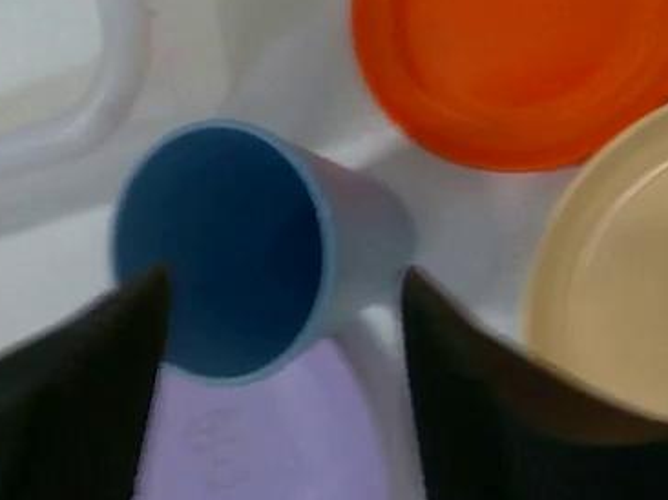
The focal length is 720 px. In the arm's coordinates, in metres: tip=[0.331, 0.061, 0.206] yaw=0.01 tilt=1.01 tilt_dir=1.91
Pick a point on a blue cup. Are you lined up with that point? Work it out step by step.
Blue cup: pixel (230, 241)
Going straight down, the gripper lands at: (493, 253)
Offset right in the image ≈ -0.093 m
Offset up in the image ≈ 0.005 m
Image right, in the arm's axes = (cos(yaw), sin(yaw)) = (cos(0.01), sin(0.01)) = (1.000, 0.010)
Image up, in the arm's axes = (-sin(yaw), cos(yaw)) = (-0.010, 1.000)
Move = offset right · image right + offset up · image up = -0.093 · (1.000, 0.010) + 0.005 · (-0.010, 1.000) = (-0.093, 0.004) m
Goal = tip + move = (0.331, 0.061) + (-0.093, 0.004) = (0.238, 0.065) m
Distance to move = √((-0.093)² + 0.004²) = 0.093 m
Lined up (within 0.02 m)? 0.093 ≥ 0.02, so no
